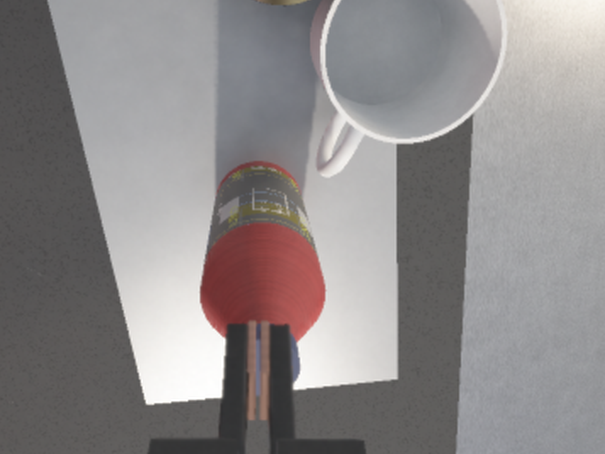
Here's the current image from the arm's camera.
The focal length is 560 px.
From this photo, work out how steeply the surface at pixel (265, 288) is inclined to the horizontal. About 64°.
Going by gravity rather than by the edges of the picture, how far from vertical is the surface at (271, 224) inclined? About 0°.
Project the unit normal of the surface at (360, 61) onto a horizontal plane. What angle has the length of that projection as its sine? About 0°.
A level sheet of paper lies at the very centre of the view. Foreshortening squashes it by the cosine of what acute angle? About 22°.
